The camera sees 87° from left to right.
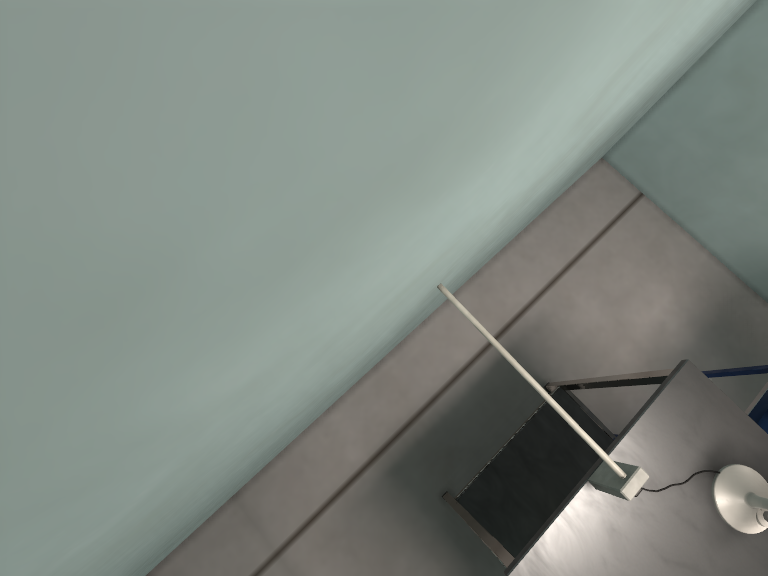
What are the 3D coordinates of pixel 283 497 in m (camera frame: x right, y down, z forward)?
(-0.571, 1.191, 2.317)

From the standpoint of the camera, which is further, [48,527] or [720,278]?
[720,278]

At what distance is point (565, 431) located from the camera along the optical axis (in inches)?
91.10

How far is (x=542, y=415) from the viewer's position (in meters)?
2.33

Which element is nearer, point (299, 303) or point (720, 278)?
point (299, 303)

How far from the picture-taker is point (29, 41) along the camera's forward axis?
3.50 inches

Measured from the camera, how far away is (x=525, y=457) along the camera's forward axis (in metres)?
2.26

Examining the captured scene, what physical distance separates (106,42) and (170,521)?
1.22 m

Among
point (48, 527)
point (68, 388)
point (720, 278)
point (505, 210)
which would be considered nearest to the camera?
point (68, 388)

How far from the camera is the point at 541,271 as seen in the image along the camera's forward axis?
2797mm

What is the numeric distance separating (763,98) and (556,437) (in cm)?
208.3

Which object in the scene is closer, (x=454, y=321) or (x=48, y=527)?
(x=48, y=527)

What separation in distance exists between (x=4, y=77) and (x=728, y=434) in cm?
194.0

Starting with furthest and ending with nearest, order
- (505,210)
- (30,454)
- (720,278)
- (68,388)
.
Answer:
1. (720,278)
2. (505,210)
3. (30,454)
4. (68,388)

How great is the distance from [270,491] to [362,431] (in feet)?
2.00

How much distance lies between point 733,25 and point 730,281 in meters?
1.67

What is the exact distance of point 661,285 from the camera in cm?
282.3

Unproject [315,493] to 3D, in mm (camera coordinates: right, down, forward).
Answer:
(-392, 1176, 2332)

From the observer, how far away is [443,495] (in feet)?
7.75

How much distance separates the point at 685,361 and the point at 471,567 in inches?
64.31

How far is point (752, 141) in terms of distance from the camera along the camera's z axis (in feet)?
7.44

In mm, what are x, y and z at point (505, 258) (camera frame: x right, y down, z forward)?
(837, -203, 2807)

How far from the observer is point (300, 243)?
277mm
